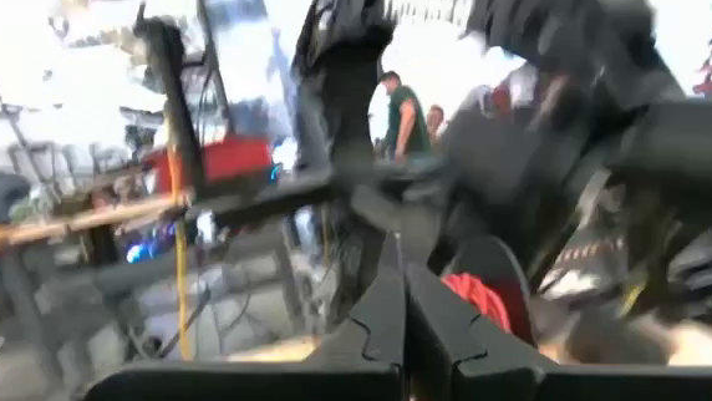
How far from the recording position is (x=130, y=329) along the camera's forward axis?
8.110ft

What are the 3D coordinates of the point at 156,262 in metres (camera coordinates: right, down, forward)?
(-0.999, 0.309, 2.018)

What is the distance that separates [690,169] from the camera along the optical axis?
0.176 metres

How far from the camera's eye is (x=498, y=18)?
0.229 meters

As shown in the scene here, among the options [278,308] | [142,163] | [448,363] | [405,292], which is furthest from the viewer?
[278,308]

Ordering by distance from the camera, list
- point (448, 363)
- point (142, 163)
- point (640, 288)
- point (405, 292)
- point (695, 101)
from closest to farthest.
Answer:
point (448, 363)
point (405, 292)
point (695, 101)
point (640, 288)
point (142, 163)

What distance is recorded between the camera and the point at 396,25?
30.8cm

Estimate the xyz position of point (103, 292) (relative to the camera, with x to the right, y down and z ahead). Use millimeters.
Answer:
(-1252, 455, 1997)

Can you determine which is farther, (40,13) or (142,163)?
(40,13)

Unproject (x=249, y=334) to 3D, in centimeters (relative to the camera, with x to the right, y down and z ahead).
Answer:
(-61.3, 77.2, 230.7)

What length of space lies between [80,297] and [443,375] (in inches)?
97.38

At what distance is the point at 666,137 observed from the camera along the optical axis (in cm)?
18.4

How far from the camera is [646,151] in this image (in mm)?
189

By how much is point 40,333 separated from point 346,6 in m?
2.416

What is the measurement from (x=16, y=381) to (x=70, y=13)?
302.2 cm

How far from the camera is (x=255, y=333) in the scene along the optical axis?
2.305m

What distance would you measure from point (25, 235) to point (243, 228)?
5.462 feet

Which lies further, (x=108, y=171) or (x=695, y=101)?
(x=108, y=171)

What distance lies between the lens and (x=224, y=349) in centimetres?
227.6

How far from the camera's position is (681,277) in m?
0.542

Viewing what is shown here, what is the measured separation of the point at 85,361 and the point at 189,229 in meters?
1.808

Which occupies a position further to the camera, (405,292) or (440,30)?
(440,30)

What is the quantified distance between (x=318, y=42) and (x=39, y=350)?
2.411 m
